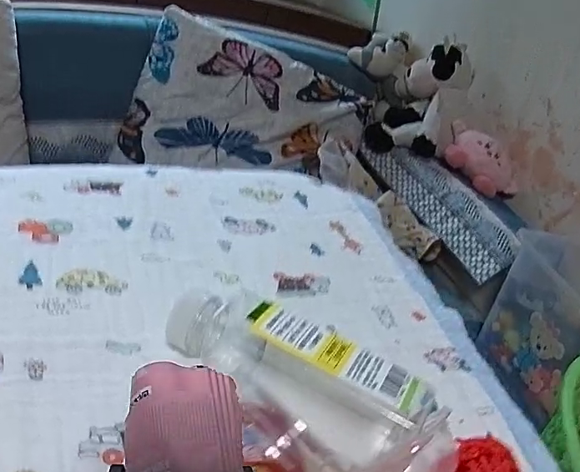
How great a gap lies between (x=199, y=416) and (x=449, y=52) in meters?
1.380

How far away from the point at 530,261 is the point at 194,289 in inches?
29.91

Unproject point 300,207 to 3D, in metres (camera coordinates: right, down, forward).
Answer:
(0.012, -0.031, 0.561)

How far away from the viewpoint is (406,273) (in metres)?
0.517

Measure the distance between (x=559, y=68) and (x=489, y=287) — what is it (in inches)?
23.99

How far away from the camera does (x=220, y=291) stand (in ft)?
1.282

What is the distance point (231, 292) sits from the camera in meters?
0.393

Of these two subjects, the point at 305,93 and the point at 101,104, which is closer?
the point at 101,104

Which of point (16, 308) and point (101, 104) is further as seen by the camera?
point (101, 104)

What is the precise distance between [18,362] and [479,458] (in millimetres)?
281

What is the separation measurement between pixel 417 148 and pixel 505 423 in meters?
1.040

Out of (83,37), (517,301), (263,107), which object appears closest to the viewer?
(517,301)

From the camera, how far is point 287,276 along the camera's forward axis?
43.8 cm

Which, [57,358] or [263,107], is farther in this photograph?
[263,107]

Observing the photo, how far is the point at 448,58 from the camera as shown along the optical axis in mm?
1288

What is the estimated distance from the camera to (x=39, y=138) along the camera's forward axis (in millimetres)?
1072

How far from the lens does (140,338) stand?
320mm

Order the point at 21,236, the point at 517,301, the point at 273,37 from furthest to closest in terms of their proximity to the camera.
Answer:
the point at 273,37, the point at 517,301, the point at 21,236

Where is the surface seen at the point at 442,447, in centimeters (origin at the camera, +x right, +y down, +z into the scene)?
(9.1, 11.2, 26.5)

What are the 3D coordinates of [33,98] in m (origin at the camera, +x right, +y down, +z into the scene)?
(-0.550, -0.337, 1.034)

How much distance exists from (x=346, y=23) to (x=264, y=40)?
495mm

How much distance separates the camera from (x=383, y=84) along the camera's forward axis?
4.761 feet

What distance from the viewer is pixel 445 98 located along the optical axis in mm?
1320
